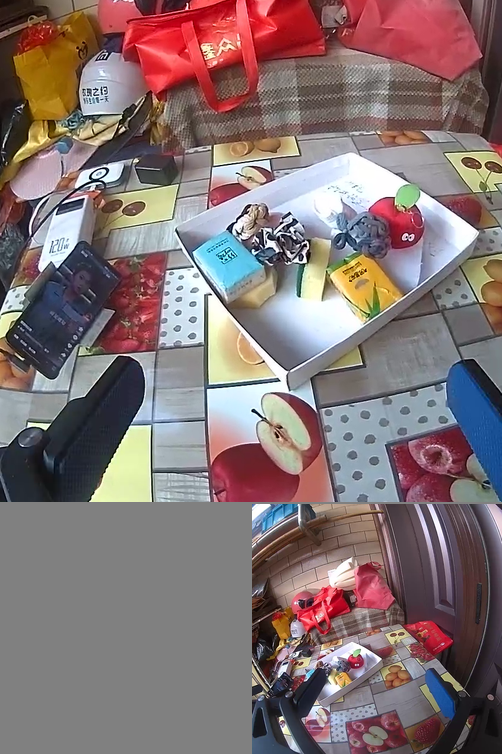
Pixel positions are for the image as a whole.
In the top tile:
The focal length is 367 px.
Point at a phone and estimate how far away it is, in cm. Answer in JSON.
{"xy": [64, 318], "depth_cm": 35.8}
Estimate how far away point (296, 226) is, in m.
0.41
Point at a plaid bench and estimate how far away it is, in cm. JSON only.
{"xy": [330, 94], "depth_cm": 73.0}
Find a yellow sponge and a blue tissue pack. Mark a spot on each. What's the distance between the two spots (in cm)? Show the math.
Yellow sponge: at (261, 291), depth ≈ 39.3 cm
Blue tissue pack: at (225, 260), depth ≈ 38.9 cm
Gap in the image plane ≈ 5.1 cm
Depth gap = 39.3 - 38.9 = 0.4 cm
Distance = sqrt(gap in the image plane^2 + depth gap^2) = sqrt(5.1^2 + 0.4^2) = 5.1 cm
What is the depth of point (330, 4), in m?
0.73
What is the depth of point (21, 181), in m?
0.78
